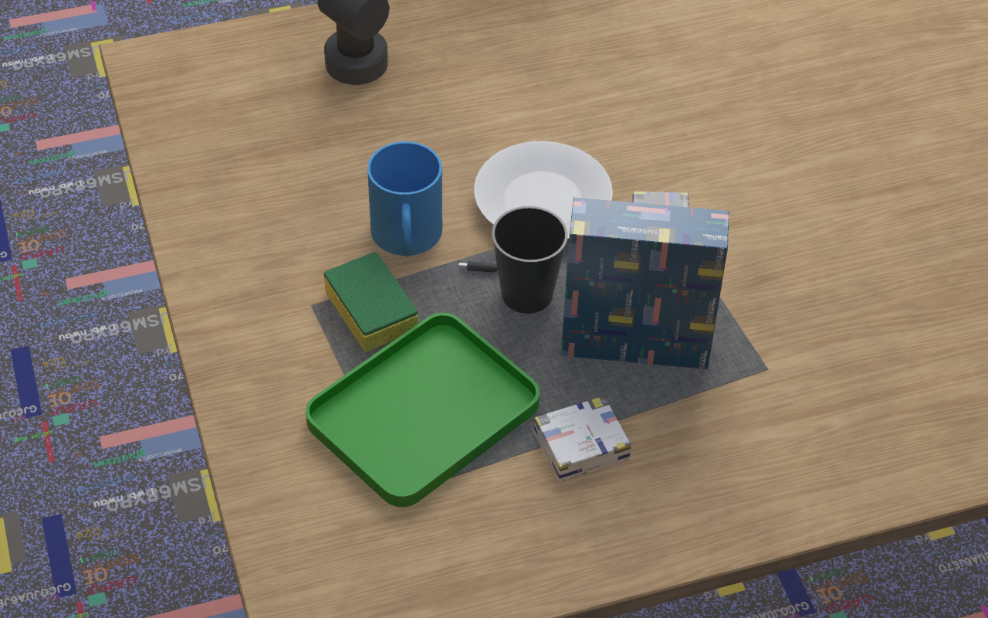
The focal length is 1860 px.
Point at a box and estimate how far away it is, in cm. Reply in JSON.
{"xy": [582, 439], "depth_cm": 202.3}
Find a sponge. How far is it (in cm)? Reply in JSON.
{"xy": [370, 300], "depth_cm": 213.9}
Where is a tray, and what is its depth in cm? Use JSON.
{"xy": [422, 409], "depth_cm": 207.9}
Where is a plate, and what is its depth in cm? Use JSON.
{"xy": [539, 179], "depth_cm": 231.3}
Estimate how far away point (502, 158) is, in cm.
231.7
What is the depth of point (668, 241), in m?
1.974
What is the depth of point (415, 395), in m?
2.092
